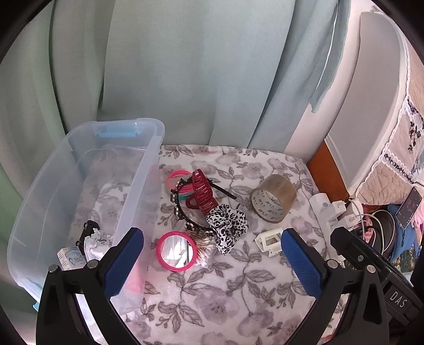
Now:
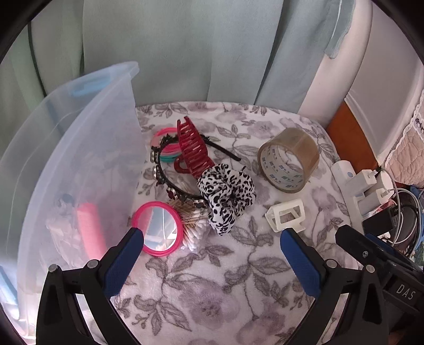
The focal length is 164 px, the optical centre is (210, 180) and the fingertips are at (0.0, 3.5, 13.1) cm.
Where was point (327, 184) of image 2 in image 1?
[304, 213]
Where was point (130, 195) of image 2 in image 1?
[151, 225]
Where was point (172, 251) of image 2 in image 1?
[188, 267]
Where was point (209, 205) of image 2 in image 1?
[216, 234]
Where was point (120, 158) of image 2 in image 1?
[141, 194]
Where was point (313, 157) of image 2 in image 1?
[292, 196]
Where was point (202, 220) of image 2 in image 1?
[211, 245]
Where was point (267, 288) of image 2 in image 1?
[258, 292]
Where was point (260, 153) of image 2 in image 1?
[251, 194]
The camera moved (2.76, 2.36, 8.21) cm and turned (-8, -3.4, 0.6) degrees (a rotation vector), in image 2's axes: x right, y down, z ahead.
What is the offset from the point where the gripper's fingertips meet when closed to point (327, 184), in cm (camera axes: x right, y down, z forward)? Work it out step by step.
In image 1: (304, 213)
Lens distortion: too large to triangulate
Depth ~ 24.9 cm
Right of the camera ~ 21.8 cm
Down from the camera ~ 0.7 cm
From the fingertips = (right, down, depth) - fingertips = (21.8, 0.7, 24.9) - (0.0, 3.5, 13.1) = (21.8, -2.8, 11.8) cm
Between the fingers? no
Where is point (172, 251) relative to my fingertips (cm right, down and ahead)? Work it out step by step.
In image 1: (188, 267)
Lens distortion: large, but it mostly cancels out here
Without the rotation = (188, 267) rotated by (8, 3.4, -0.6) degrees = (200, 239)
Parallax in x = 200 - 172 = 28 px
Pixels from centre = 200 - 210 = -10 px
Depth = (focal length * move right - pixels from centre * move ahead) / parallax = (164 * 2.76 - (-10) * 8.21) / 28 = (452.64 - (-82.1)) / 28 = 534.74 / 28 = 19.1 cm
Right of the camera ~ -4.9 cm
Down from the camera ~ 9.1 cm
From the fingertips = (right, down, depth) - fingertips = (-4.9, 9.1, 19.1) - (0.0, 3.5, 13.1) = (-4.9, 5.6, 6.0) cm
Between the fingers? no
